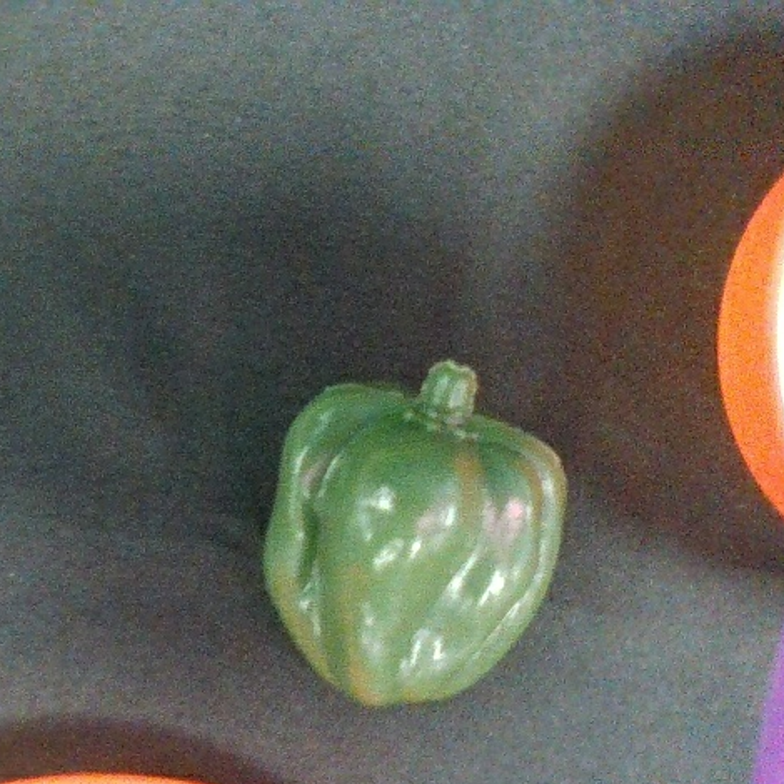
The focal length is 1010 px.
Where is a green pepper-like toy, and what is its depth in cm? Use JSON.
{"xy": [414, 541], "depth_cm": 16.5}
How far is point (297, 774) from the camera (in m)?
0.21
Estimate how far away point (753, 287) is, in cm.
20.1
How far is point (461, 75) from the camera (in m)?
0.21
